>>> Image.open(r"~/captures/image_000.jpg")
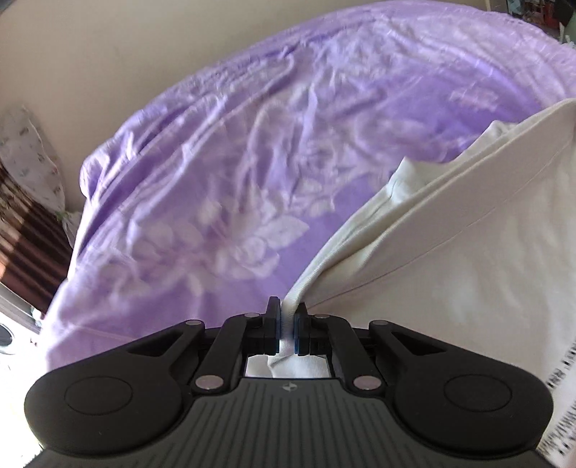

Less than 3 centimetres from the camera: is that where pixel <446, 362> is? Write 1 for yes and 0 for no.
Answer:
0
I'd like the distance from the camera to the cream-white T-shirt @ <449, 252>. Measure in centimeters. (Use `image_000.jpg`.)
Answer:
16.7 centimetres
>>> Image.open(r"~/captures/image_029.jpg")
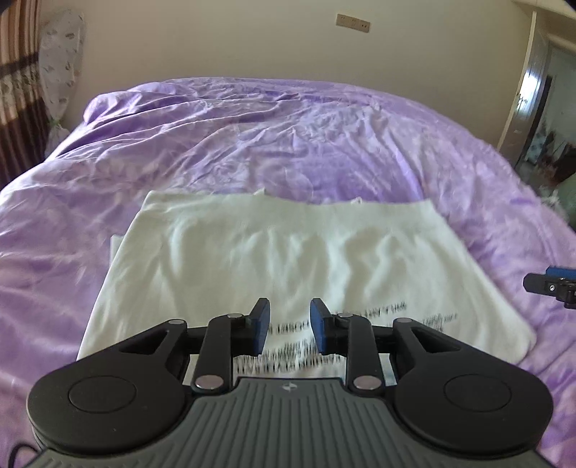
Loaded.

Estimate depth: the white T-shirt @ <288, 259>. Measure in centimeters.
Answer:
30.7 centimetres
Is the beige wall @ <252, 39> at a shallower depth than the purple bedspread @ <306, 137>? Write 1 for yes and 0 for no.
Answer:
0
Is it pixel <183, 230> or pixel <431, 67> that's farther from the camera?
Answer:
pixel <431, 67>
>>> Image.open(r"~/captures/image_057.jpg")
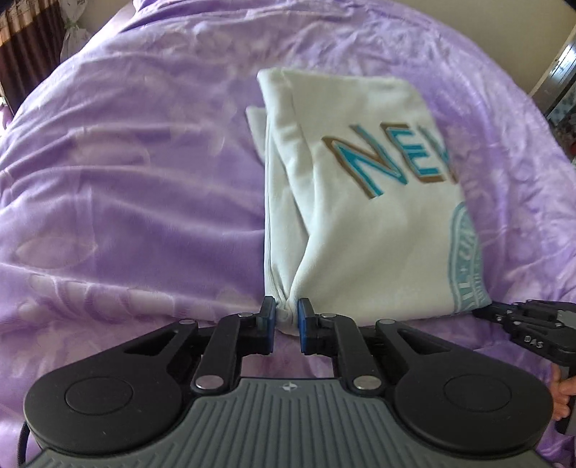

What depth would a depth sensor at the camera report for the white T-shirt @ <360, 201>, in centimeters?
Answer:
19.4 centimetres
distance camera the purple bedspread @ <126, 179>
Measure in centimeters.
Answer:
17.6 centimetres
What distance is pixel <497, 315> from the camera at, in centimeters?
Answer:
20.5 centimetres
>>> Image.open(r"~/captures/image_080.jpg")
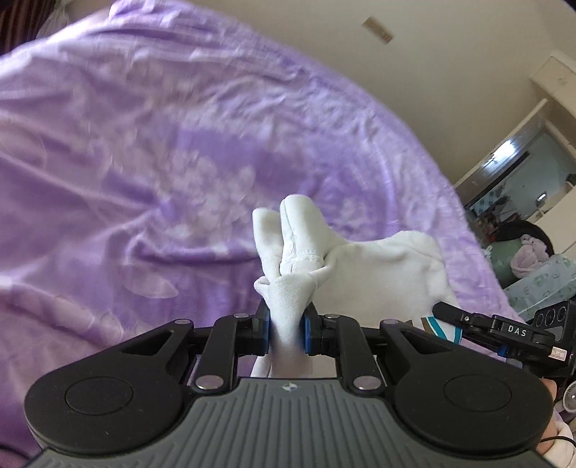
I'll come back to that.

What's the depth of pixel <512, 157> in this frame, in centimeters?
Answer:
222.3 centimetres
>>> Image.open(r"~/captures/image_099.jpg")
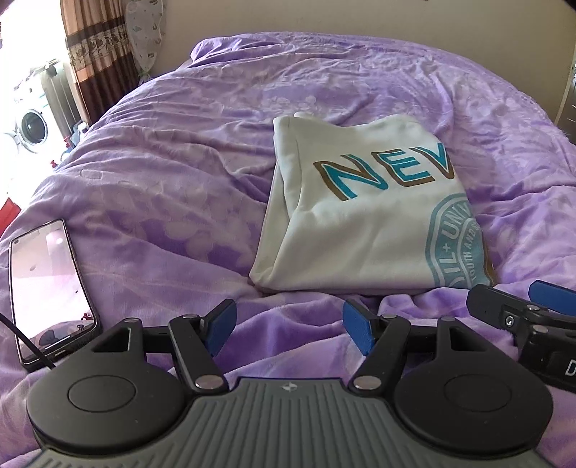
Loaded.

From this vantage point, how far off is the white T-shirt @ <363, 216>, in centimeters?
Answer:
25.0 centimetres
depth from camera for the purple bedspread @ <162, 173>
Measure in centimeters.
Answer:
27.2 centimetres
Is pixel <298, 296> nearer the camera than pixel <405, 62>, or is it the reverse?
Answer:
pixel <298, 296>
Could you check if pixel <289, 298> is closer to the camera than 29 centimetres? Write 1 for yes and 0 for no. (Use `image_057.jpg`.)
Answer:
1
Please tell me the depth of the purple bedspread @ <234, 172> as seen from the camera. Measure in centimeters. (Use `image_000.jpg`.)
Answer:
31.3 centimetres
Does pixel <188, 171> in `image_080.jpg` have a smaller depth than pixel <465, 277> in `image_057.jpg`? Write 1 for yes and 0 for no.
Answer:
0
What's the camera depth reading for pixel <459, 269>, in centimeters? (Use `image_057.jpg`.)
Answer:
20.5 centimetres
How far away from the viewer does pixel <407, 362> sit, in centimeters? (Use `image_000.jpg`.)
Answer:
6.6 centimetres
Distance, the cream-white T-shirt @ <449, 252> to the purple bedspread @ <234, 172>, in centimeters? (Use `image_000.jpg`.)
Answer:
25.0 centimetres
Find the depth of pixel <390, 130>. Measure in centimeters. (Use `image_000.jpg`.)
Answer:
28.3 centimetres
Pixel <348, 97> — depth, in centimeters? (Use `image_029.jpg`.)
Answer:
90.1 centimetres
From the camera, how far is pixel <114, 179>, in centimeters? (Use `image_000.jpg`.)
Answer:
41.3 centimetres
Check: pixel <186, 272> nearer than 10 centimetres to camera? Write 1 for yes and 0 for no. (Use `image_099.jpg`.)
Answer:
0
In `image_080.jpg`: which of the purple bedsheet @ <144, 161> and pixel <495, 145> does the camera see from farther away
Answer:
pixel <495, 145>
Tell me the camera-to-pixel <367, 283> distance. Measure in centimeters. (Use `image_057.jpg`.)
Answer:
16.7 centimetres
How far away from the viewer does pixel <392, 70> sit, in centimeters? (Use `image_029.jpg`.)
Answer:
158.4 centimetres
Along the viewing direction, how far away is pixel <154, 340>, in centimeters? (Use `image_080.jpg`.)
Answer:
8.1 centimetres
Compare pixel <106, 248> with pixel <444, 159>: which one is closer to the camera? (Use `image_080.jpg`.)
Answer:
pixel <106, 248>
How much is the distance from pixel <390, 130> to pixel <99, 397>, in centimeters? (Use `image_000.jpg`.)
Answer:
33.7 centimetres
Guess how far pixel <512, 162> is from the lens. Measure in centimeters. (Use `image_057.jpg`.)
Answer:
39.0 centimetres
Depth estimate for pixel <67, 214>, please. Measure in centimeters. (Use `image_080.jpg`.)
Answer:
15.8 centimetres
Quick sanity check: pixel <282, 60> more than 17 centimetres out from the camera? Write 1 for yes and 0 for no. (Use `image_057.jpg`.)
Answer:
1
